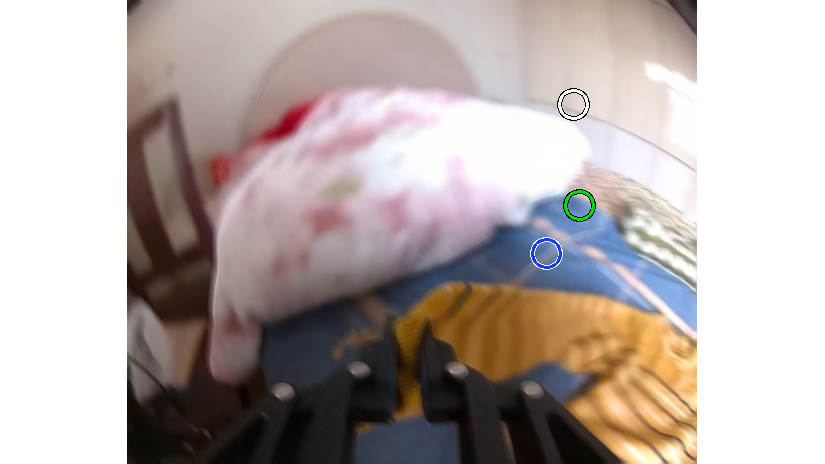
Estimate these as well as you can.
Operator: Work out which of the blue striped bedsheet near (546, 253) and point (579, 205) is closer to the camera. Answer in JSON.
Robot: {"result": "blue striped bedsheet near (546, 253)"}
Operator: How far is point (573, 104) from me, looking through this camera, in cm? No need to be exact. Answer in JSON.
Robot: {"result_cm": 149}
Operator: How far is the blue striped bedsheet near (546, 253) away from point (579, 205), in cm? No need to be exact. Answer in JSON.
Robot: {"result_cm": 28}
